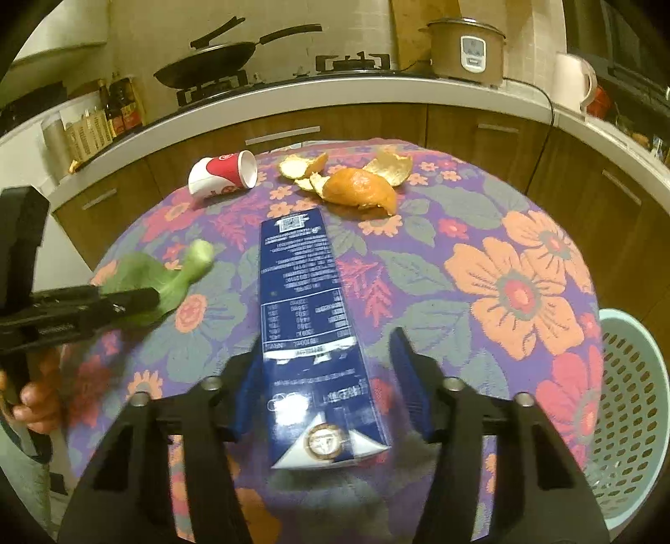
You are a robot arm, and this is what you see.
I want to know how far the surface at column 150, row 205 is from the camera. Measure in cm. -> ~46.4 centimetres
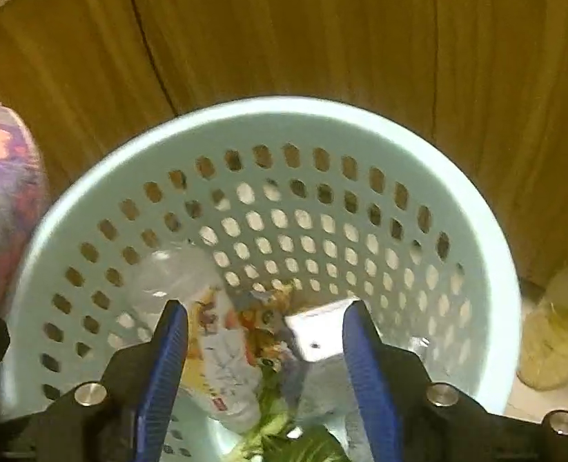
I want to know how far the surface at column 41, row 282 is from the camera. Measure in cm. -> ~22.7 centimetres
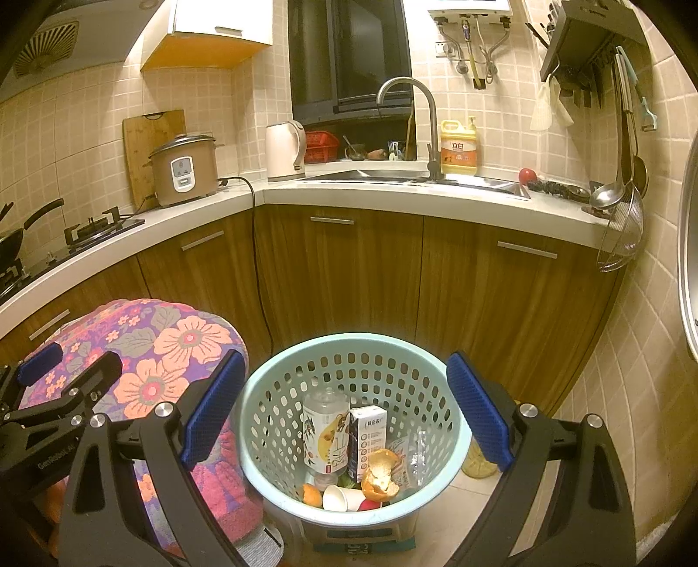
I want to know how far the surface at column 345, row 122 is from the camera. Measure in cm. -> ~117.4 centimetres
